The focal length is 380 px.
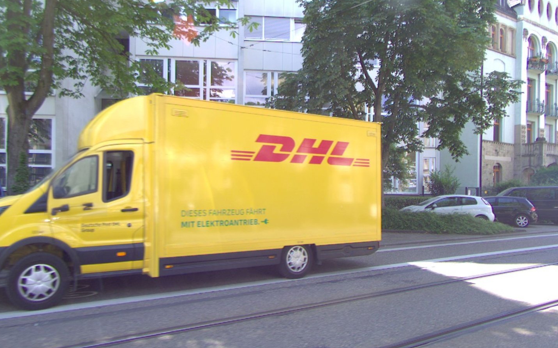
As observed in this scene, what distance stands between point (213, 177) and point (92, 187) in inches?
67.8

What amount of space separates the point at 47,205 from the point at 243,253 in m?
2.85

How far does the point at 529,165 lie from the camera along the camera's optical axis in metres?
32.4

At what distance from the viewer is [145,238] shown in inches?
208

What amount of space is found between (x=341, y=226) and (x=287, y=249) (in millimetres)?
1219

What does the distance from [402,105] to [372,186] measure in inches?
437

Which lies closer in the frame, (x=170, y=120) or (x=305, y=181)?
(x=170, y=120)

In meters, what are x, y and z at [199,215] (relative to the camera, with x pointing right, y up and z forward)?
(-1.20, -0.60, 5.67)

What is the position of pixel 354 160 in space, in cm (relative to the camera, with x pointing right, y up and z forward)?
(142, 25, 743)

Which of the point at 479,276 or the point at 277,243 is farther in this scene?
the point at 479,276

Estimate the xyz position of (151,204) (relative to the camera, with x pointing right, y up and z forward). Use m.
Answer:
(-1.80, -0.42, 5.29)

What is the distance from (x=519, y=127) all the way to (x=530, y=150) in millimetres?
2339

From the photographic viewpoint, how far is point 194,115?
5.66 metres

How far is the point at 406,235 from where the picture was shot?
13057 millimetres

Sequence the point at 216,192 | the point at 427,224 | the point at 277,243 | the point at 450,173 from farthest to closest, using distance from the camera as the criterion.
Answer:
1. the point at 450,173
2. the point at 427,224
3. the point at 277,243
4. the point at 216,192

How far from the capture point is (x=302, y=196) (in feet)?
22.1

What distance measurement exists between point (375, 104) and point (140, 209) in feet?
42.7

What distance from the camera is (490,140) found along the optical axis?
3177 centimetres

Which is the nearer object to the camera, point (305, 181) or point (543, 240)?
point (305, 181)

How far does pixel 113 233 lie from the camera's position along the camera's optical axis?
5051 millimetres

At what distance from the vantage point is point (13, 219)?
14.6 feet

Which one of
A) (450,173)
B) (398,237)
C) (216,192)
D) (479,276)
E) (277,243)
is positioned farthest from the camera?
(450,173)

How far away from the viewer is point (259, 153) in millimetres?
6263
